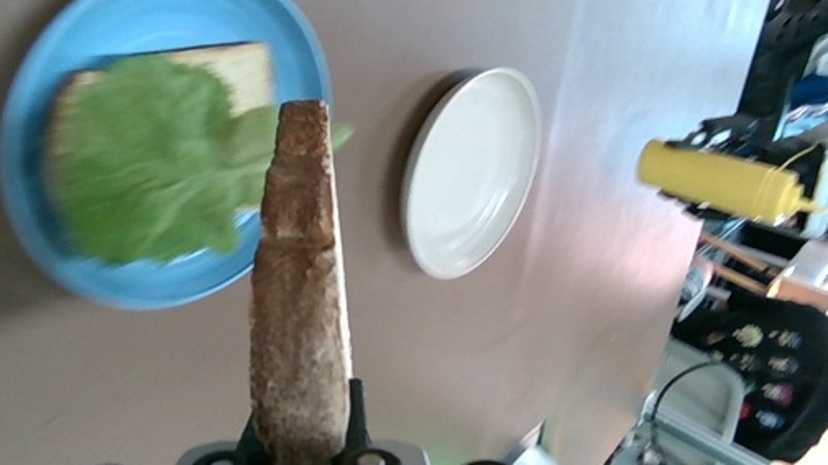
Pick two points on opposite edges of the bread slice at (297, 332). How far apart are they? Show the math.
Physical size ≈ 1.9 cm
Opposite edges: (250, 332), (347, 332)
Size in the image = 347 - 250 = 97 px
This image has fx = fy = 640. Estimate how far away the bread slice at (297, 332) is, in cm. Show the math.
Distance from the camera = focal length · physical size / size in the image = 640 · 1.9 / 97 = 12.5 cm
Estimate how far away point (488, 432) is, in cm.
85.8
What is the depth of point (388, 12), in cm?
48.2
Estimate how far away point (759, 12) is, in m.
1.239
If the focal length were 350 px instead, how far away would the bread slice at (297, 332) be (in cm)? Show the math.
Distance from the camera = focal length · physical size / size in the image = 350 · 1.9 / 97 = 6.9 cm
